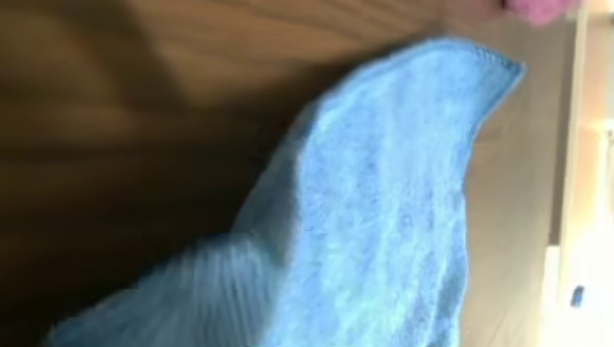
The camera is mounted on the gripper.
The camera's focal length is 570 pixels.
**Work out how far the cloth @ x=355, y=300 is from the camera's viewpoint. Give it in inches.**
7.7

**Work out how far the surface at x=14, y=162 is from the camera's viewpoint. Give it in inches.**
3.3

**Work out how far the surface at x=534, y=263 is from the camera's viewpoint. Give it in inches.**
31.5

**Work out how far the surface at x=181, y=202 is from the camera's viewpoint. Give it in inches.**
4.7

